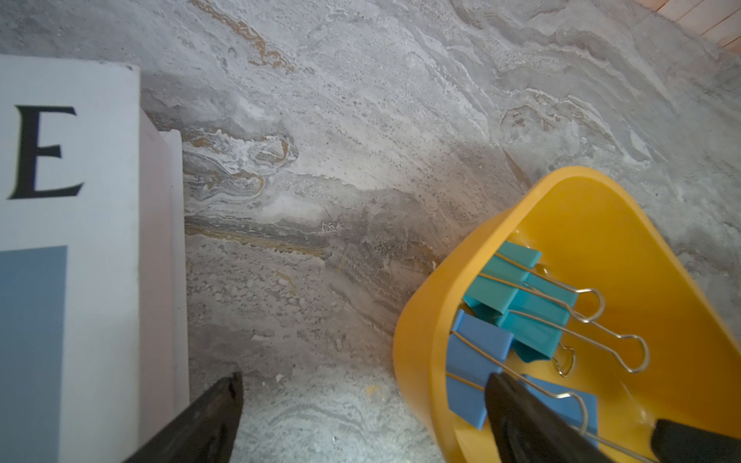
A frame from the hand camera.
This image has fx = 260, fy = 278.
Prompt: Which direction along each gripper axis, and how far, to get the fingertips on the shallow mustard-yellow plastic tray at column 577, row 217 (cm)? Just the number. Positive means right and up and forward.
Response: [+12.1, +2.9, +7.3]

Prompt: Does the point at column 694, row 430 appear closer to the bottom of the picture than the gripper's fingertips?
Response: yes

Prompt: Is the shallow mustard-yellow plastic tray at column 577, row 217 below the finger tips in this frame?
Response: no

